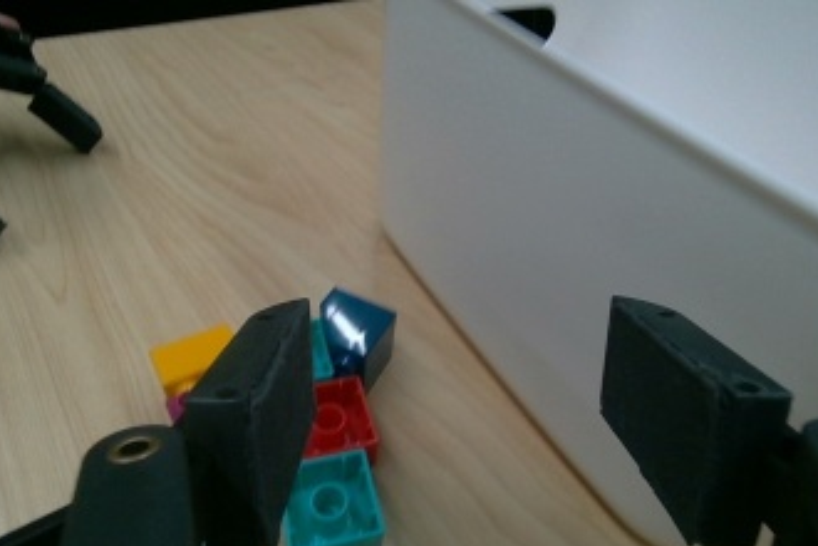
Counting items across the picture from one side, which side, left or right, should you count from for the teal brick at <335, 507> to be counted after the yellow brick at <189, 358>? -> Left.
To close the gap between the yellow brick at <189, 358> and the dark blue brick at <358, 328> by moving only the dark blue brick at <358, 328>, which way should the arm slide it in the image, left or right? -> Left.
